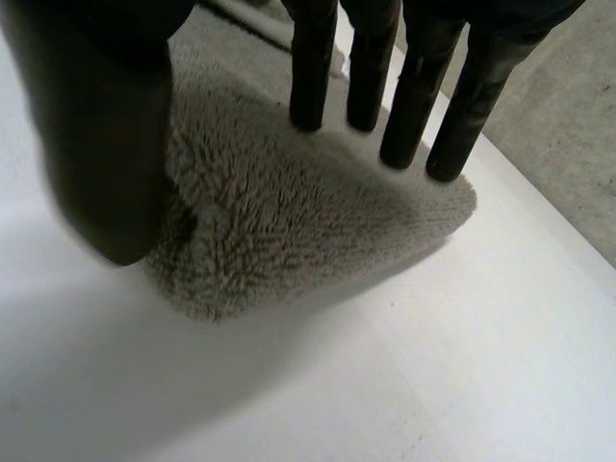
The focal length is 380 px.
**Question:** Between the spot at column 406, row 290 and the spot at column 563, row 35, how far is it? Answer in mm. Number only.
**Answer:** 481

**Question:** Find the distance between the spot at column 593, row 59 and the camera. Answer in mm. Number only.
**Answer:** 526

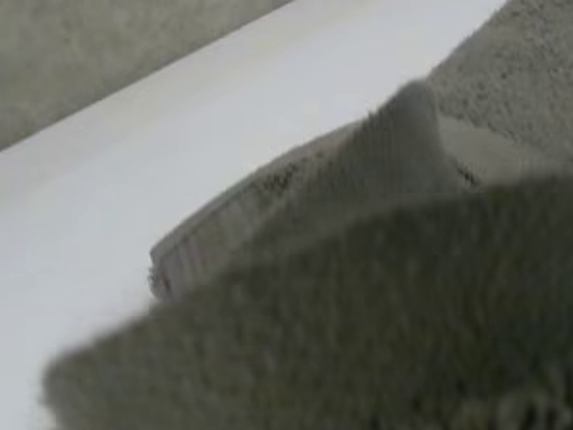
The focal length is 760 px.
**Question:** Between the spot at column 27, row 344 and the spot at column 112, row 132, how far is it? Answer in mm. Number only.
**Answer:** 250

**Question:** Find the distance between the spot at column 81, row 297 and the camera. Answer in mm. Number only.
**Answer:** 400

